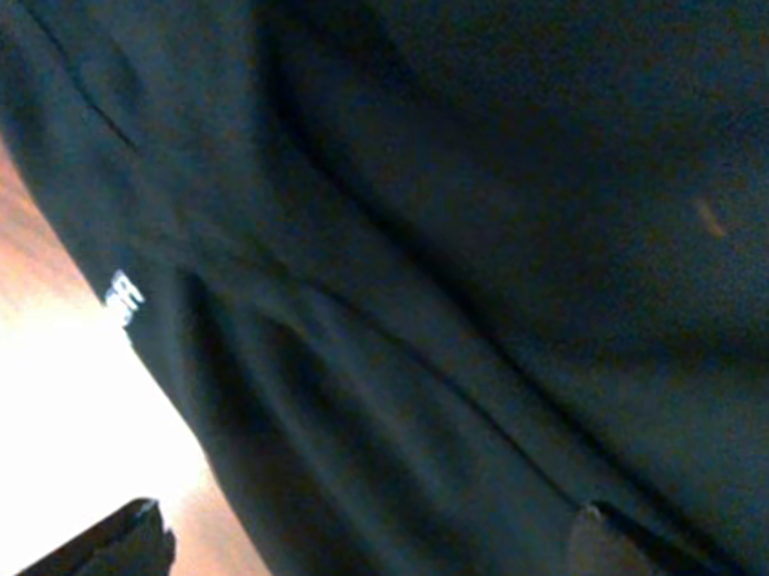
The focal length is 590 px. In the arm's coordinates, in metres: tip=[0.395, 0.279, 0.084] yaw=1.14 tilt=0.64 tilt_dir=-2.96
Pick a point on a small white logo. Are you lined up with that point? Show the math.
Small white logo: pixel (124, 297)
Spot straight below the gripper: (484, 456)
Error right in the picture ~ -0.141 m
Error up in the picture ~ 0.052 m
Picture right, in the arm's axes = (cos(yaw), sin(yaw)) = (cos(1.14), sin(1.14)) = (0.418, 0.909)
Picture up, in the arm's axes = (-sin(yaw), cos(yaw)) = (-0.909, 0.418)
Move = error right * picture right + error up * picture up = -0.141 * (0.418, 0.909) + 0.052 * (-0.909, 0.418) = (-0.106, -0.106) m
Target = tip + move = (0.395, 0.279) + (-0.106, -0.106) = (0.289, 0.173) m
Distance to move = sqrt((-0.106)**2 + (-0.106)**2) = 0.150 m
Lined up (within 0.02 m)? 0.150 >= 0.02, so no
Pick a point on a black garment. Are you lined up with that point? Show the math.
Black garment: pixel (524, 233)
Spot straight below the gripper: (484, 456)
Error right in the picture ~ 0.011 m
Error up in the picture ~ 0.067 m
Picture right, in the arm's axes = (cos(yaw), sin(yaw)) = (cos(1.14), sin(1.14)) = (0.418, 0.909)
Picture up, in the arm's axes = (-sin(yaw), cos(yaw)) = (-0.909, 0.418)
Move = error right * picture right + error up * picture up = 0.011 * (0.418, 0.909) + 0.067 * (-0.909, 0.418) = (-0.056, 0.038) m
Target = tip + move = (0.395, 0.279) + (-0.056, 0.038) = (0.339, 0.317) m
Distance to move = sqrt((-0.056)**2 + 0.038**2) = 0.068 m
Lined up (within 0.02 m)? 0.068 >= 0.02, so no
